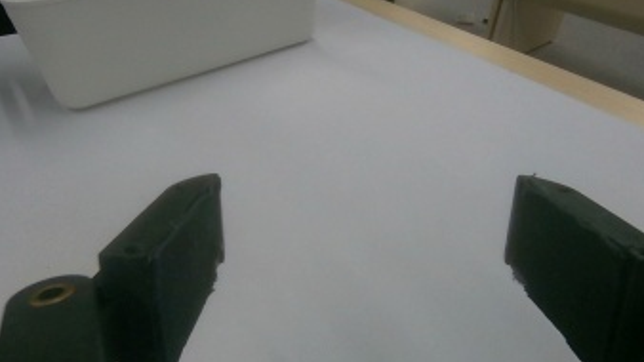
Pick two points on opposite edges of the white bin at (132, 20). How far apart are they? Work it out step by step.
True size ≈ 25.3 cm
Opposite edges: (24, 40), (313, 1)
Size in pixels = √((313 − 24)² + (40 − 1)²) = 292 px
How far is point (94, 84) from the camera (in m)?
0.34
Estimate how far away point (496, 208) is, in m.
0.27
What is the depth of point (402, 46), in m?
0.46
